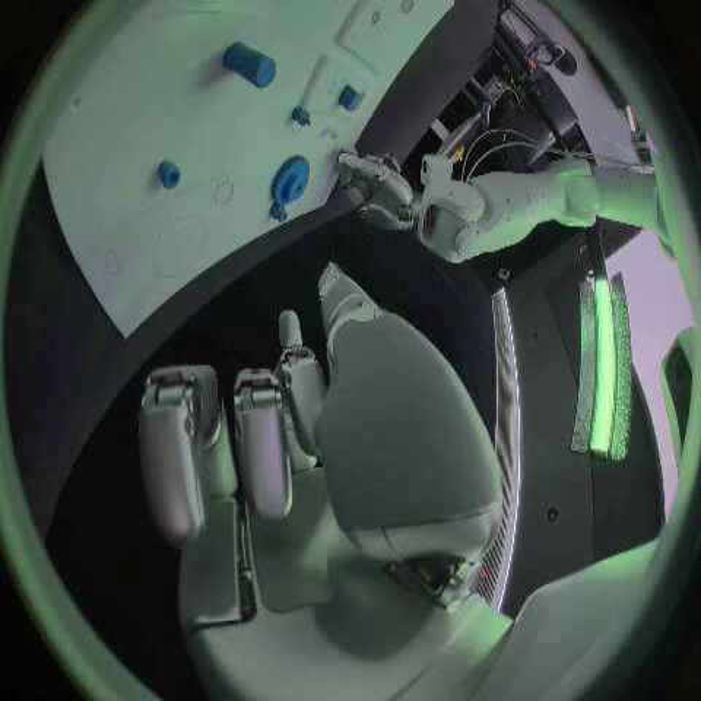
### Looking at this photo, what's the depth of the gear at pixel (x=289, y=180)?
A. 21 cm
B. 98 cm
C. 45 cm
A. 21 cm

### Checking: how far is the spot at (x=281, y=143) from my camera right now?
A. 16 cm
B. 10 cm
A. 16 cm

### Camera distance of the spot at (x=251, y=222)?
A. 11 cm
B. 23 cm
B. 23 cm

### how far behind the spot at (x=219, y=307), depth-wise, is the spot at (x=510, y=387)?
A. 74 cm
B. 111 cm
C. 167 cm
B. 111 cm

